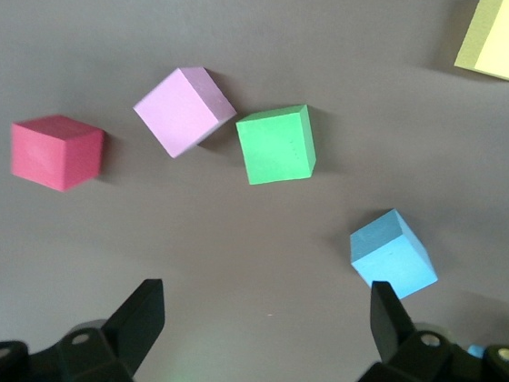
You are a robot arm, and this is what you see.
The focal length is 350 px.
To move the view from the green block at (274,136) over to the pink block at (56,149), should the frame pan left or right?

left

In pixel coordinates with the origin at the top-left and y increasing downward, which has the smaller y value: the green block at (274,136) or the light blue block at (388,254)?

the green block

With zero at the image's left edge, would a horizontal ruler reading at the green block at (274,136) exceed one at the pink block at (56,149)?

yes

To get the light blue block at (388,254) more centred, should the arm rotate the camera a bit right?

yes

